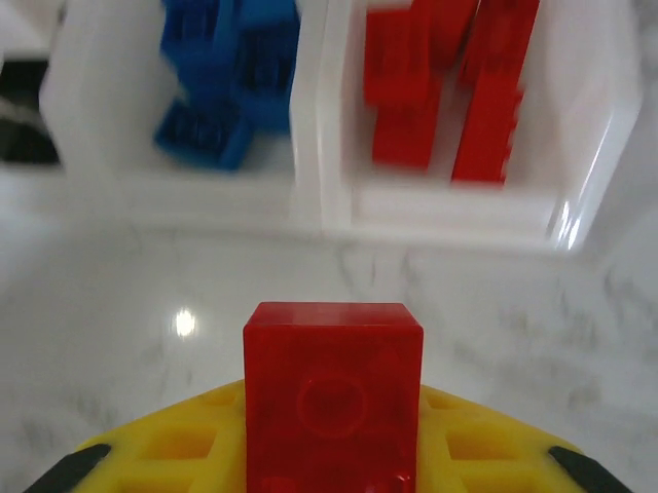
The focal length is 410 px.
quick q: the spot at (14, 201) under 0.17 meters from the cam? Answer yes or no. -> no
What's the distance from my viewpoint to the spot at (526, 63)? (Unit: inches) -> Its depth is about 9.6 inches.
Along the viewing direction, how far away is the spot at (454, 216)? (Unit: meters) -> The depth is 0.185 meters.
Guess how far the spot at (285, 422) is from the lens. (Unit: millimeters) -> Maybe 69 millimeters.
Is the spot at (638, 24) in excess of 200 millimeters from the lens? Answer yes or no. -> yes
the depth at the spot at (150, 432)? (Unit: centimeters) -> Maybe 6.7 centimeters.
